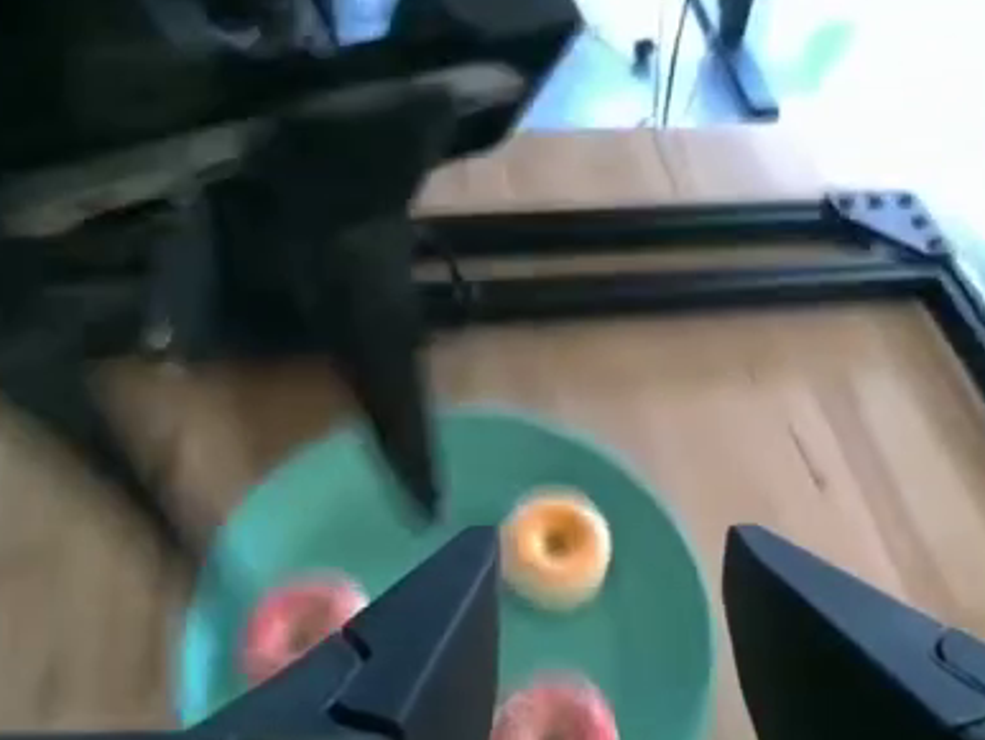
### If this photo were flipped top-to-bottom, would the yellow-frosted donut @ (552,532) appear to the right or left of the red-frosted donut @ (304,613)?
right

### To reach the red-frosted donut @ (304,613) starting at the yellow-frosted donut @ (552,532), which would be the wrong way to move in the image, left or right?
right

### To slide the teal plate @ (320,519) away from the centre of the photo, which side of it should you push on, right or left?
right

